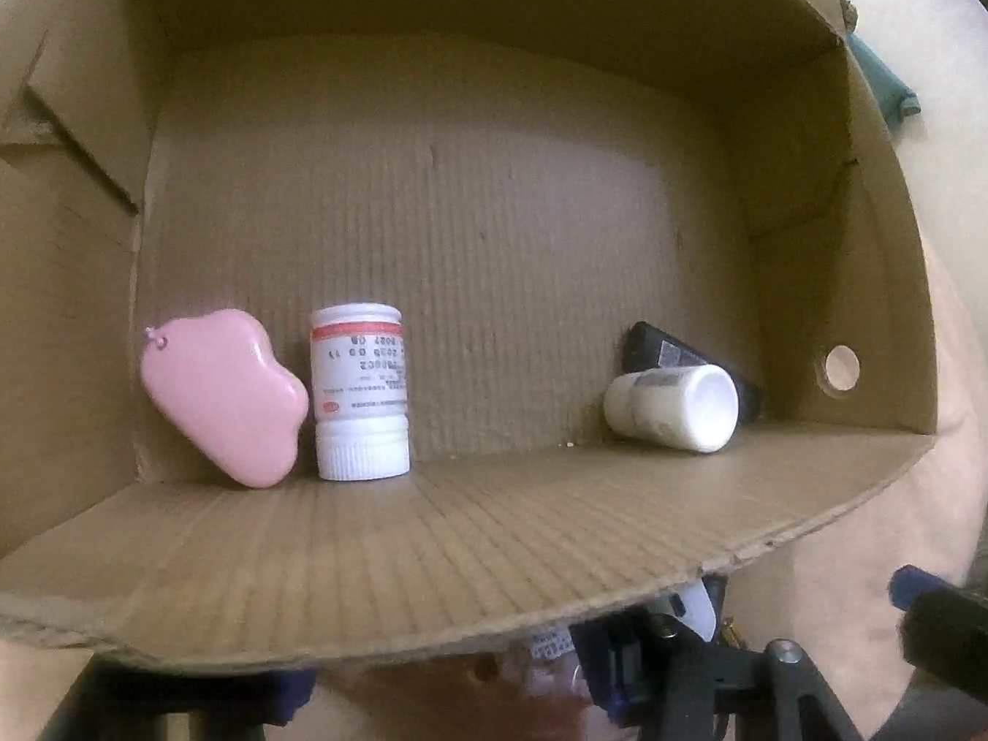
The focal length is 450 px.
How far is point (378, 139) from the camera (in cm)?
14.2
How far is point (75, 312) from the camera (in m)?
0.087
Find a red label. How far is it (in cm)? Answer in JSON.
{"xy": [340, 329], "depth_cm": 11.9}
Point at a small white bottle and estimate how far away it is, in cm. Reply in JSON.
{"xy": [685, 408], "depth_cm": 12.3}
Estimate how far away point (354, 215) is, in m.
0.142
